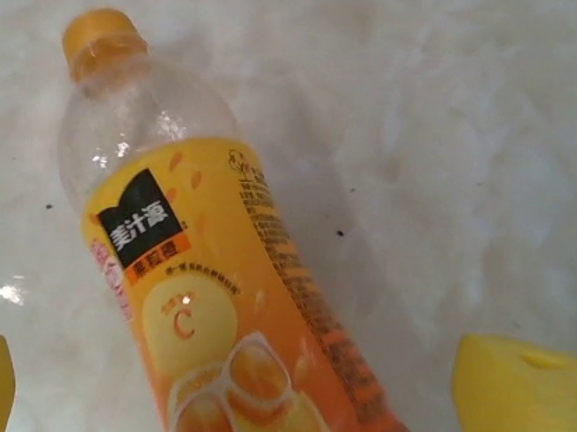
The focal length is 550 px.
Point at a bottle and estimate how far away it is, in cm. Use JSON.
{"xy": [268, 397], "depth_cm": 12.8}
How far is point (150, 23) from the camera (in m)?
0.27
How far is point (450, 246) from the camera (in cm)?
20.3
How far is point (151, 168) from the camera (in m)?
0.16
